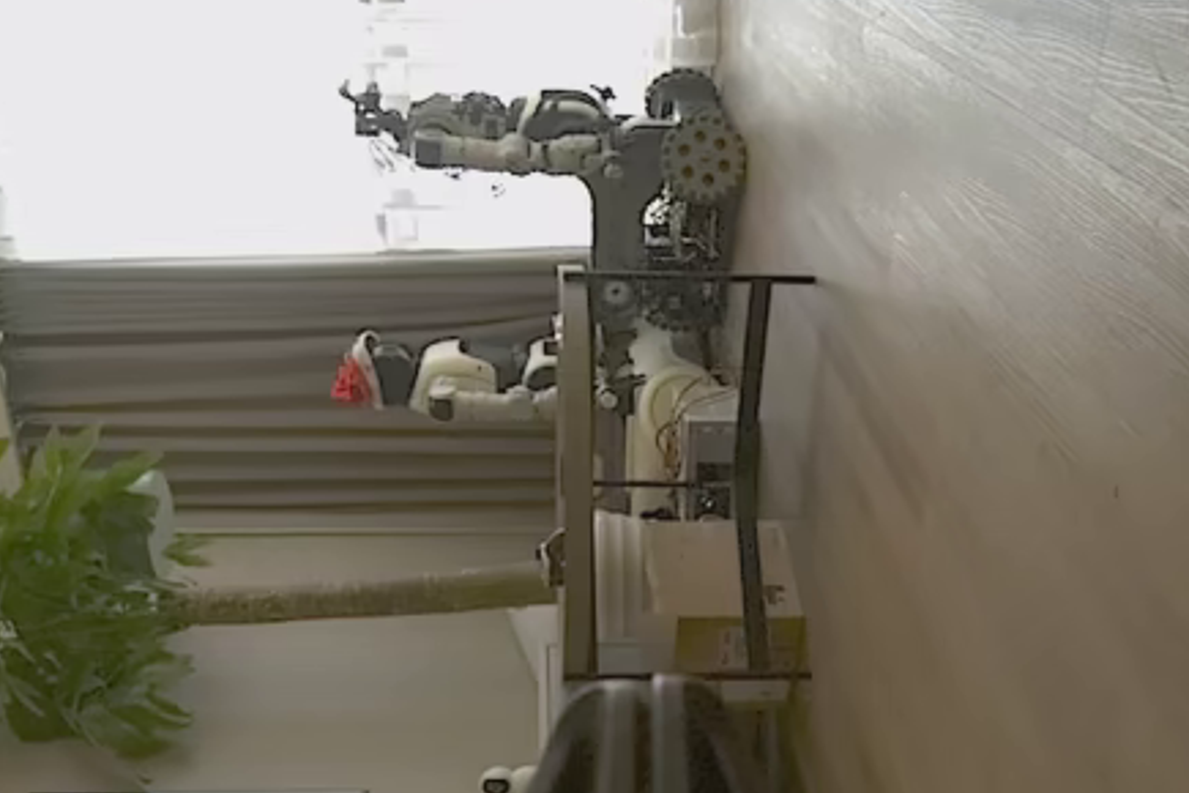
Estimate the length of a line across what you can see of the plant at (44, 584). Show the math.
Real size ≈ 91.4 cm
Endpoints: (36, 746), (52, 429)
Size in pixels = √((52 - 36)² + (746 - 429)²) = 317 px
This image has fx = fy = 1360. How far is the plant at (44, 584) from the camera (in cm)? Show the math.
Distance = focal length × real size / size in pixels = 1360 × 91.4 / 317 = 392.1 cm
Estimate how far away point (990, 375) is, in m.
1.53
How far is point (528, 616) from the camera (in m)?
3.60
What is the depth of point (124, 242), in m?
4.30
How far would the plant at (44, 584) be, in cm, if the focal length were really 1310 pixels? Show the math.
Distance = focal length × real size / size in pixels = 1310 × 91.4 / 317 = 377.7 cm
